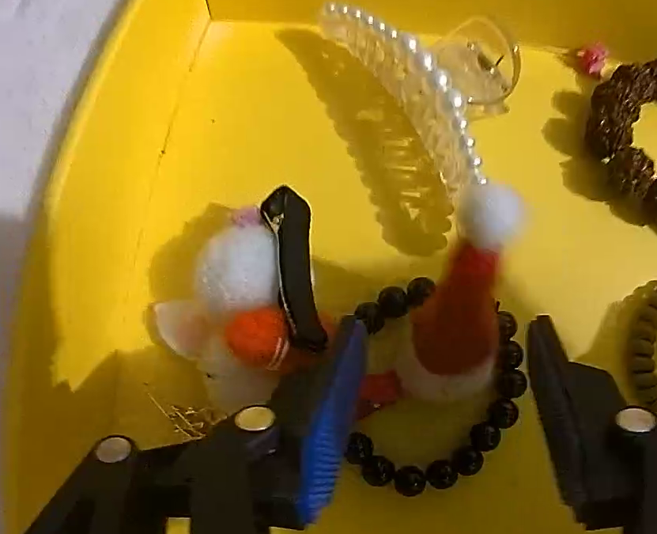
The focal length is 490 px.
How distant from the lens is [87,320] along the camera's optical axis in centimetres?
13.8

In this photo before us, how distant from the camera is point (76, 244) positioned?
13.0cm

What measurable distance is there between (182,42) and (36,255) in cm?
10.8

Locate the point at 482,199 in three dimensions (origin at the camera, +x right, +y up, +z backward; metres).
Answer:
(0.032, 0.014, -0.098)

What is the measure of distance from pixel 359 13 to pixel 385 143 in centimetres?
5.0

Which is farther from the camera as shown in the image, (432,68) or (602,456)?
(432,68)

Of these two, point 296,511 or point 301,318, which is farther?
point 301,318

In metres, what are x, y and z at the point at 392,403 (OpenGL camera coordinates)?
(0.018, -0.042, -0.147)

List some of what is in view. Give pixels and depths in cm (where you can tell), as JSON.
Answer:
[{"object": "black bead bracelet", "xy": [436, 475]}, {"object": "white fluffy hair clip", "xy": [247, 293], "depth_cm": 12.6}, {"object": "red felt Santa-hat clip", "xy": [464, 301], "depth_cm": 11.4}, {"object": "yellow box", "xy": [120, 182], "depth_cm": 15.2}]

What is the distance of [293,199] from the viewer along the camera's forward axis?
14.1cm

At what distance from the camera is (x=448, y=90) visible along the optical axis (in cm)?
14.4

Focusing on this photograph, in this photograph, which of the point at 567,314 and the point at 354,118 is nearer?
the point at 567,314

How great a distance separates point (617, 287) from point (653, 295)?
0.014 m

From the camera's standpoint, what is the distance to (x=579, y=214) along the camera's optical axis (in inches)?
6.39

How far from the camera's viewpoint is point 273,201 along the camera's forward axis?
14.2 cm

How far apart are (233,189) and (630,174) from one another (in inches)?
5.72

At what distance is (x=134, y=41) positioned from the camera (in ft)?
0.466

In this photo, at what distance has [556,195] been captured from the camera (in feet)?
0.543
